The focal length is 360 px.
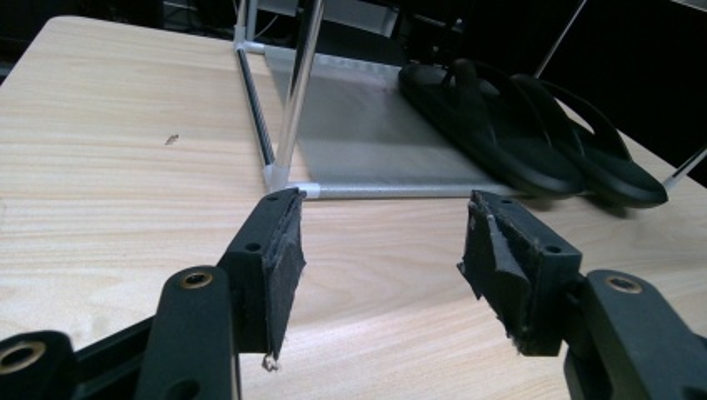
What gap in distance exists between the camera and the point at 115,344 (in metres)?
0.06

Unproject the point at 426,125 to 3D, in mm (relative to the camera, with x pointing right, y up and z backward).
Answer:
(79, 81, -392)

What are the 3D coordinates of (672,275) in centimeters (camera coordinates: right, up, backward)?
(28.3, -6.7, -31.9)

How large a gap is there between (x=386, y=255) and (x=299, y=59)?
13.0 centimetres

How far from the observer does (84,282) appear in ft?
0.56

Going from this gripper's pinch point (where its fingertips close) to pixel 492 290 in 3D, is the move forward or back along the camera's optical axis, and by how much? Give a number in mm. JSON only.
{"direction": "back", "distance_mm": 30}

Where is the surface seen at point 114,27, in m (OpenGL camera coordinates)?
(-0.251, 0.181, -0.376)

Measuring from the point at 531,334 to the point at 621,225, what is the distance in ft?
1.20

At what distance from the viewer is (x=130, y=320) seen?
0.16 meters

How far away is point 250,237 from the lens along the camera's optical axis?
7.7cm

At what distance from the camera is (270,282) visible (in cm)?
7.3

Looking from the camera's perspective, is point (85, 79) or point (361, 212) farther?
point (85, 79)

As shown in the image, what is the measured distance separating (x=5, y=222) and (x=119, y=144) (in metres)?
0.08

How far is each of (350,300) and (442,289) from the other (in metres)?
0.06

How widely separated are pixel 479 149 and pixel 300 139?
0.17m

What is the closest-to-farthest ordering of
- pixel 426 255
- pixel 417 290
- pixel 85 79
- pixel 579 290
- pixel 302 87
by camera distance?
pixel 579 290, pixel 302 87, pixel 417 290, pixel 426 255, pixel 85 79

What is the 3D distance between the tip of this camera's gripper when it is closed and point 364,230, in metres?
0.14

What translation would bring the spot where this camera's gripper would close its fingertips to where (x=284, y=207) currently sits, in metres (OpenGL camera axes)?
(-0.027, 0.006, 0.021)

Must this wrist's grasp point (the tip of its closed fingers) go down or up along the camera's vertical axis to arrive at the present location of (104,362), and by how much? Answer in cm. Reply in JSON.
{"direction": "down", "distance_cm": 1.9}

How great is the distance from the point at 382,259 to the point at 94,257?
159mm

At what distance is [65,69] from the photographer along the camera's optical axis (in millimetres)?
296

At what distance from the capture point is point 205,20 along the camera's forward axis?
200.7cm

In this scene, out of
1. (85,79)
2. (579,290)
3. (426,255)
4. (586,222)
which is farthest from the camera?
(586,222)

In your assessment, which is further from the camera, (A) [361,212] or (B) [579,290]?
(A) [361,212]

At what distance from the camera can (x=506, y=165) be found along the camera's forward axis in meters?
0.32

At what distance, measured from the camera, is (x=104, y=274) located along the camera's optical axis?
0.578 feet
